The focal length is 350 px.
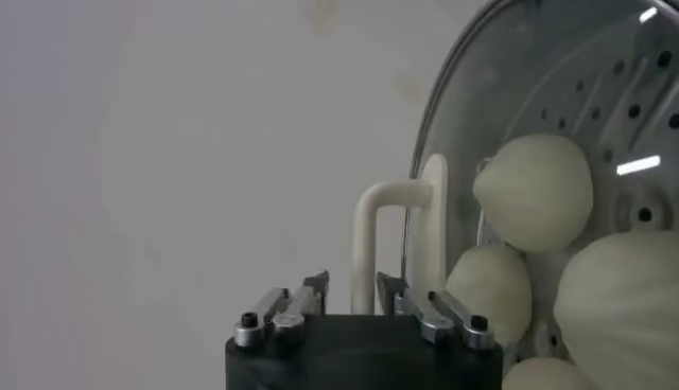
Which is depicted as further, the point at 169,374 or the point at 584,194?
the point at 169,374

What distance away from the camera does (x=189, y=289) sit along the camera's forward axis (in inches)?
19.54

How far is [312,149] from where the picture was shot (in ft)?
1.864

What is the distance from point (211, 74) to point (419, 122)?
0.364 metres

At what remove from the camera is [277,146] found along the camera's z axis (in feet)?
1.856

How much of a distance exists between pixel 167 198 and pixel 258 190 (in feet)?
0.451

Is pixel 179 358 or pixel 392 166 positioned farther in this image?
pixel 392 166

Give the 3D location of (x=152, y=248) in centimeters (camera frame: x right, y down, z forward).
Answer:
(-27.4, 7.0, 50.9)

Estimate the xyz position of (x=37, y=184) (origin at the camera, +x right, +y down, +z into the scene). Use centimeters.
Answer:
(-46.2, -2.4, 53.1)

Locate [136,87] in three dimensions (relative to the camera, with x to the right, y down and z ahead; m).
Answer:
(-0.341, -0.190, 0.583)

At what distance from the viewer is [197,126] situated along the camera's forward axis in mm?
566

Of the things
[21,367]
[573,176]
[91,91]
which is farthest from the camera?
[91,91]

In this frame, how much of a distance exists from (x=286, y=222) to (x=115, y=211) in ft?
0.853

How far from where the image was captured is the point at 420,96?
61.1cm

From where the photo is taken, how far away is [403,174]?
0.568m

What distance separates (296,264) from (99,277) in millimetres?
281

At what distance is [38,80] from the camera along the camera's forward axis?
1.890 feet

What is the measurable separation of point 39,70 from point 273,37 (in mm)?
392

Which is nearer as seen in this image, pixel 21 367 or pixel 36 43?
pixel 21 367

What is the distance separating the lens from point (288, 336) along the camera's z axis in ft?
0.489

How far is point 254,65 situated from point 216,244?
1.031 feet

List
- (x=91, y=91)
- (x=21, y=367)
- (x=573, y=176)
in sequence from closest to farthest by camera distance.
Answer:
(x=573, y=176), (x=21, y=367), (x=91, y=91)

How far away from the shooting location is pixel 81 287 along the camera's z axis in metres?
0.491
